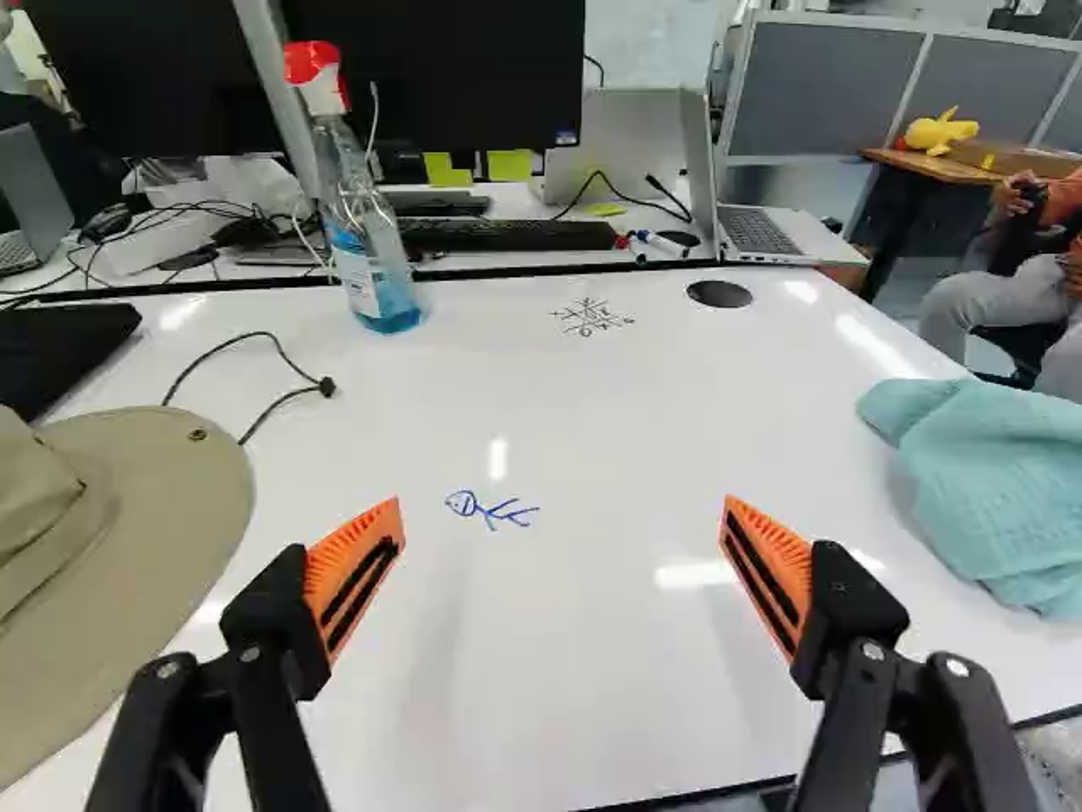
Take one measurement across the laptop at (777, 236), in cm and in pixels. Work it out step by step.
True span ≈ 21.6 cm
Edge pixels: (717, 232), (847, 242)
Span in the image = sqrt((847 - 717)^2 + (242 - 232)^2) = 130 px
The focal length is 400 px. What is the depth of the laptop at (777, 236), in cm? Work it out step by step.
Depth = focal length * true span / span in the image = 400 * 21.6 / 130 = 66.5 cm
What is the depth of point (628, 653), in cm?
20.4
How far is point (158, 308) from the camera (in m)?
0.471
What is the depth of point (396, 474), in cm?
29.0
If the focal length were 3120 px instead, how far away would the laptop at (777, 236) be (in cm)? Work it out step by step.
Depth = focal length * true span / span in the image = 3120 * 21.6 / 130 = 518.4 cm
